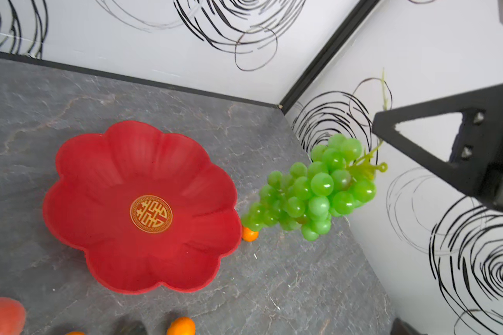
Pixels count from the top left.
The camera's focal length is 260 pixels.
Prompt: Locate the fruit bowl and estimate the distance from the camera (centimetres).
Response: (141,173), 41.9 cm

